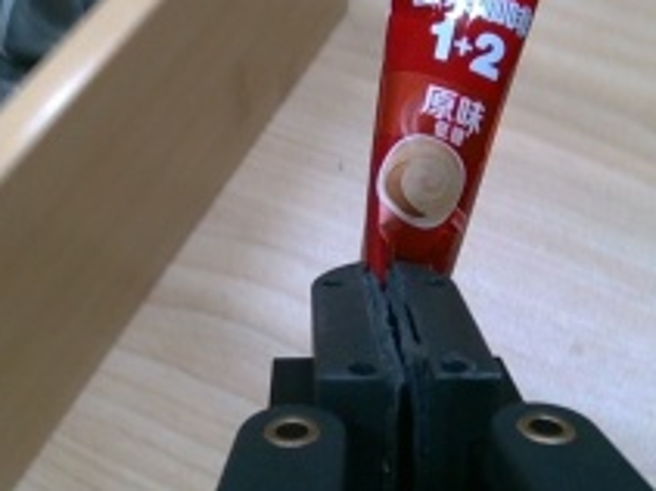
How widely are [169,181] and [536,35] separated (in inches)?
5.66

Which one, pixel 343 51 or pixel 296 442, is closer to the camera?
pixel 296 442

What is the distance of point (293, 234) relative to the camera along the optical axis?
20.7 centimetres

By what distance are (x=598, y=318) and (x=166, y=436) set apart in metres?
0.12

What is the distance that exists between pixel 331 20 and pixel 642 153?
0.12m

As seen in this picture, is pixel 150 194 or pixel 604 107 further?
pixel 604 107

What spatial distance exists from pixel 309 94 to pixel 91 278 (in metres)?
0.10

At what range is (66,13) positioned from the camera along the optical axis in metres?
0.18

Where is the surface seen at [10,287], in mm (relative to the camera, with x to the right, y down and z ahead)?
(-68, 9, 145)

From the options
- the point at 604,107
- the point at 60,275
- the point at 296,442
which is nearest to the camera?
the point at 296,442

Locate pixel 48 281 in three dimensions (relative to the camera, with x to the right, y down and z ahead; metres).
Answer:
(-0.064, 0.008, 0.155)

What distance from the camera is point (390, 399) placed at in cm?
7.6

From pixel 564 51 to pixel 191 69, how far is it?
0.447 ft

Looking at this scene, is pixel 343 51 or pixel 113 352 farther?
pixel 343 51

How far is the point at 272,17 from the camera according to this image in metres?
0.21

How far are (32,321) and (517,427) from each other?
0.402ft

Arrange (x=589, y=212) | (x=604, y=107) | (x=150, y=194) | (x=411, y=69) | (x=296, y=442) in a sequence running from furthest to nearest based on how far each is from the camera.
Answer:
(x=604, y=107)
(x=589, y=212)
(x=150, y=194)
(x=411, y=69)
(x=296, y=442)

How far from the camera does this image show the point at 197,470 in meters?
0.17

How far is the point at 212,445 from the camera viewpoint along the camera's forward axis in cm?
17.5

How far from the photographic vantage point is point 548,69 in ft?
0.78

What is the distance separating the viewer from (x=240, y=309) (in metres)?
0.20

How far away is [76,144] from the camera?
0.15 m

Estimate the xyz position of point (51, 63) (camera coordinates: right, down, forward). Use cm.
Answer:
(-5.9, -3.9, 14.4)
